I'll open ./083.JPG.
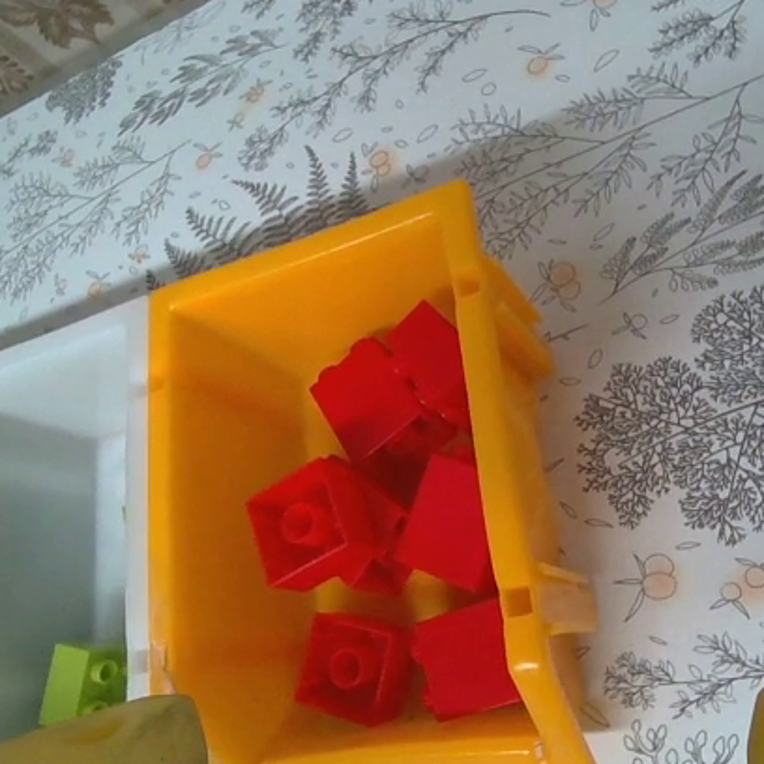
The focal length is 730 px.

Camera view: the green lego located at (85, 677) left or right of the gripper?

Left.

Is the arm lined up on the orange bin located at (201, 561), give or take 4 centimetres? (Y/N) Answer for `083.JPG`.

N.

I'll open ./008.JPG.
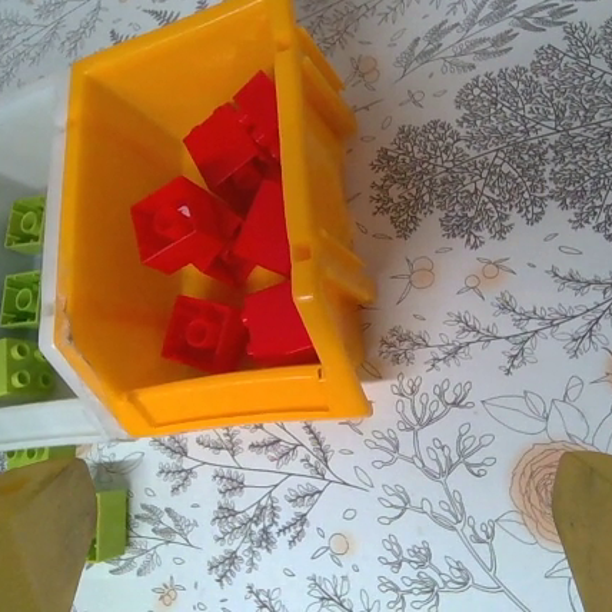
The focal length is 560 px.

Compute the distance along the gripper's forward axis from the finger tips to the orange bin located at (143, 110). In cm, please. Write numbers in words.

Twenty-three centimetres.

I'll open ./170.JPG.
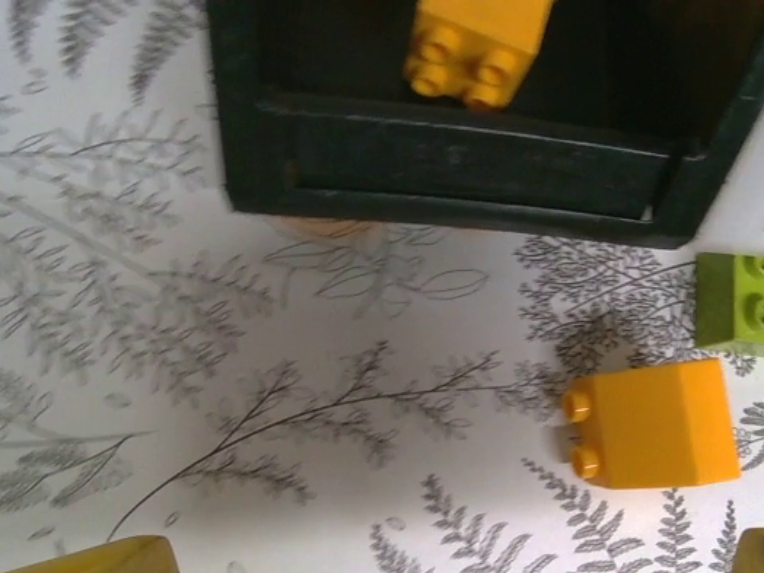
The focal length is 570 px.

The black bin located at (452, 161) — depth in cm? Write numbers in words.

Thirteen centimetres.

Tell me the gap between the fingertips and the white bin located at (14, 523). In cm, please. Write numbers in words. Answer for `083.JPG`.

Twenty-nine centimetres.

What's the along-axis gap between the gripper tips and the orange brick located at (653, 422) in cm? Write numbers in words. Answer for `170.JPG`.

Six centimetres.

